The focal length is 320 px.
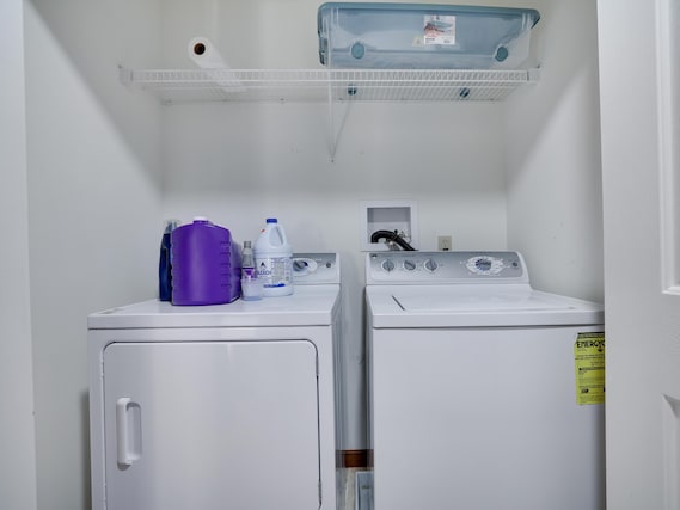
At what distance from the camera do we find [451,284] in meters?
1.51

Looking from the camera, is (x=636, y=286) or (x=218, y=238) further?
(x=218, y=238)

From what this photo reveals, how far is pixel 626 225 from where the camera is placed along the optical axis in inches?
30.3

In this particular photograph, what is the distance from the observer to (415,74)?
5.24ft

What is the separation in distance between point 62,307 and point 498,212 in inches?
82.5

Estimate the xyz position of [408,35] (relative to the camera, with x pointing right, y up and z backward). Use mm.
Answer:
(304, 971, -1389)

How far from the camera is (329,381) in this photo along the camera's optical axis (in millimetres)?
934

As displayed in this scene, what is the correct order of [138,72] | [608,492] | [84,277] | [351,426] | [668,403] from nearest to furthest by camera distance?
[668,403], [608,492], [84,277], [138,72], [351,426]

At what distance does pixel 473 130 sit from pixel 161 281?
5.96 feet

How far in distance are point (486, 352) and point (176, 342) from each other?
2.99 feet

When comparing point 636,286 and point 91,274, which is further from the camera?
point 91,274

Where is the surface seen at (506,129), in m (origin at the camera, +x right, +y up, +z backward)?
(0.99, 0.74, -1.83)

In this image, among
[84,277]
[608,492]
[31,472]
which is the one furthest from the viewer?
[84,277]

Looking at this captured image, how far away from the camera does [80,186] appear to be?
1230mm

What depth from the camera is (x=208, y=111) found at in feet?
6.17

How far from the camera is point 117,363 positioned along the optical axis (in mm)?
955

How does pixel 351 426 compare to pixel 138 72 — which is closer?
pixel 138 72

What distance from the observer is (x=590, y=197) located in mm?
1191

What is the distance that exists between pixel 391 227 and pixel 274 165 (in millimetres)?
783

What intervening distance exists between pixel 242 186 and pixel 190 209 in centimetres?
32

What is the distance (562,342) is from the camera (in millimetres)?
917

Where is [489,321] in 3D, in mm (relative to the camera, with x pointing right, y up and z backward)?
(440, -197, -912)

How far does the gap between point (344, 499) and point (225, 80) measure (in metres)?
2.03
